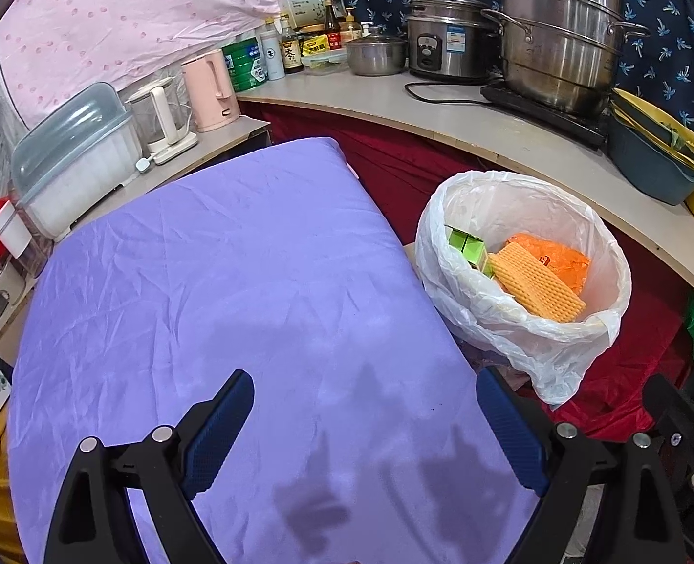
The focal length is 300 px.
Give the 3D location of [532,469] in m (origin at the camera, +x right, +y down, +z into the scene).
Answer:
(0.050, 0.051, 0.058)

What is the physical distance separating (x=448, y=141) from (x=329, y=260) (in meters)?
0.29

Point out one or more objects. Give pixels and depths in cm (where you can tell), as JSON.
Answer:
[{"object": "green carton", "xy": [466, 246], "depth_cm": 28.0}, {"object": "white plastic bag", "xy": [553, 348], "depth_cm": 21.6}, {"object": "orange wrapper", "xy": [562, 255], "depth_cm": 32.7}, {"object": "orange foam net", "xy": [531, 279]}, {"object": "dish box", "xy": [67, 158]}, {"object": "purple-covered table", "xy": [224, 279], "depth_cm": 31.6}]

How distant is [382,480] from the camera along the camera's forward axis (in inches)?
7.16

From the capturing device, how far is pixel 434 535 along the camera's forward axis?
0.488 feet

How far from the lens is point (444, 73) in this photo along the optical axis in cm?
61.3

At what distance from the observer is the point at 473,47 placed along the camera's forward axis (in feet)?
1.77

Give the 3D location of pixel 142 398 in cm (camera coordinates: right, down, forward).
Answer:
(-20.1, 11.2, 22.8)

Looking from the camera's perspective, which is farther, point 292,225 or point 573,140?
point 573,140

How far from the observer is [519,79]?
431 millimetres

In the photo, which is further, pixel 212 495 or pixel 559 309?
pixel 559 309

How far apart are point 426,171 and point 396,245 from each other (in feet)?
1.06

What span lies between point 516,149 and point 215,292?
0.47m

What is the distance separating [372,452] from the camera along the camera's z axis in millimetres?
196

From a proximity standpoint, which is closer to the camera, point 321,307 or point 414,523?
point 414,523

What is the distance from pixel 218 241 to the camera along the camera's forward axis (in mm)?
360

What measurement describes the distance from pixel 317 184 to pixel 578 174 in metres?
0.40

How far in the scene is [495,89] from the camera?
0.47 m
